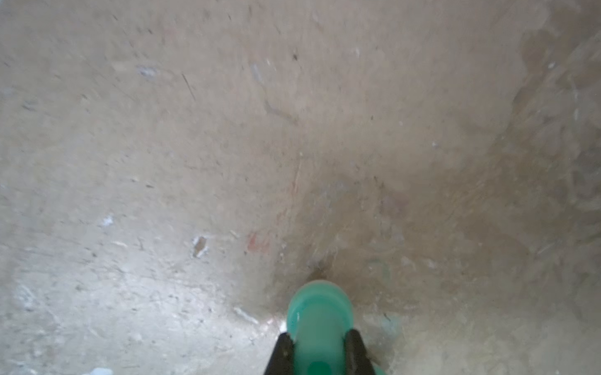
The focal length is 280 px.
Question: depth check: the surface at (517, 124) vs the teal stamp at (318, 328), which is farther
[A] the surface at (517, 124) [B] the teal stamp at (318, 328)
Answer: A

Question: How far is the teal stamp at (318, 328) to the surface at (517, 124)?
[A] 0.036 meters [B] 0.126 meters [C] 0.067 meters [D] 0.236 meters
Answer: B

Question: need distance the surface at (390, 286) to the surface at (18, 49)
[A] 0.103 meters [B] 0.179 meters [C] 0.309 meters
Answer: B

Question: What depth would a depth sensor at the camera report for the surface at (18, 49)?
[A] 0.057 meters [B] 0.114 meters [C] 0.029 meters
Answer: B

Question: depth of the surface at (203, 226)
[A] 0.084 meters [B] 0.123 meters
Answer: B

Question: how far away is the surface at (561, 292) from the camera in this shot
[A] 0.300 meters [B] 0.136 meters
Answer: B

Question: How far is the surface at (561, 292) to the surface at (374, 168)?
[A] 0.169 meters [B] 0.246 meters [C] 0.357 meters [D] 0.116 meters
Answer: D

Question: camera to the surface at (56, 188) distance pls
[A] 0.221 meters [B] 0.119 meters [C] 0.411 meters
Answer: B

